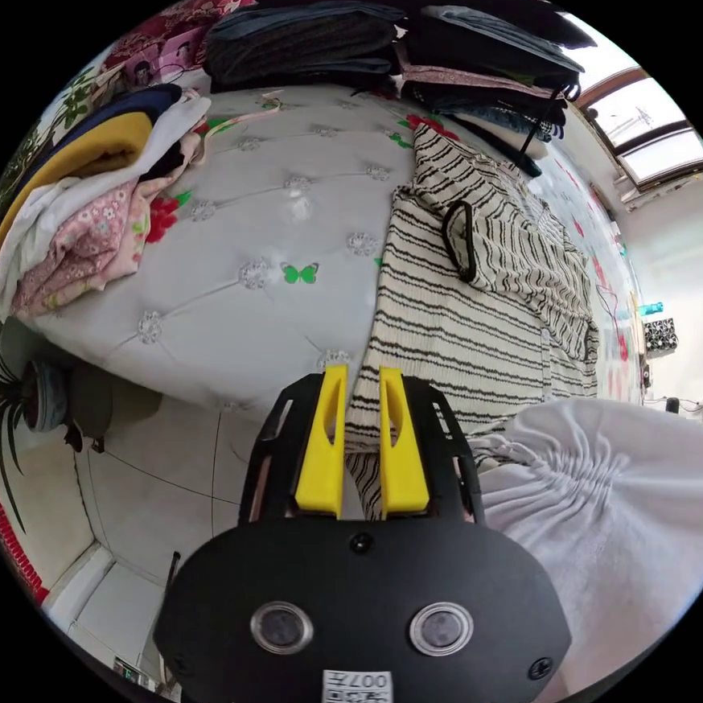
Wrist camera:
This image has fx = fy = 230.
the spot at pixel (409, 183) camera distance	0.253 m
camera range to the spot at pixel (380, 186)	0.254 m
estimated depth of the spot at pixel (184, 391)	0.184 m
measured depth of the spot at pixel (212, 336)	0.183 m
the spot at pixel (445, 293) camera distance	0.246 m
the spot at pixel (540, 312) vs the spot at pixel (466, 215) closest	The spot at pixel (466, 215)
